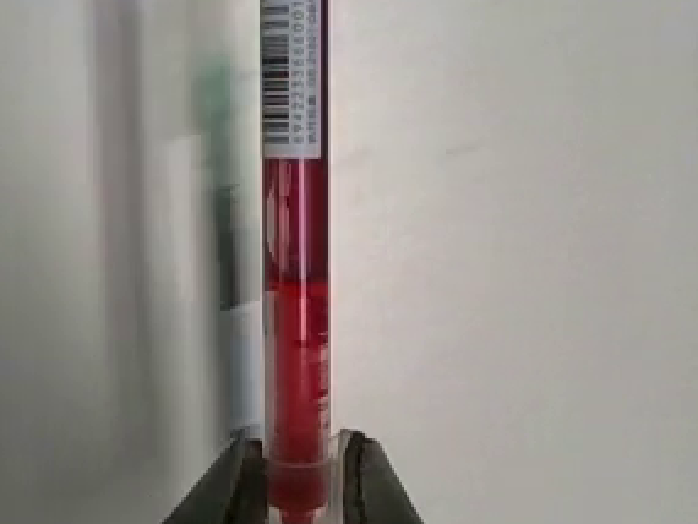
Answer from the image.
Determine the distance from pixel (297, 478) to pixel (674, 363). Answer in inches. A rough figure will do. 7 inches
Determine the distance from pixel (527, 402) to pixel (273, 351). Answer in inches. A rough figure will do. 5 inches
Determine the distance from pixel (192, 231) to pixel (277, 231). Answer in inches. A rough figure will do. 4 inches
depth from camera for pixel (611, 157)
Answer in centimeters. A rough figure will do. 26 centimeters
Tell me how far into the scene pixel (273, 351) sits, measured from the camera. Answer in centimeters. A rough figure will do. 14 centimeters
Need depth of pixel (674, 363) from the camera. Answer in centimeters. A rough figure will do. 27 centimeters
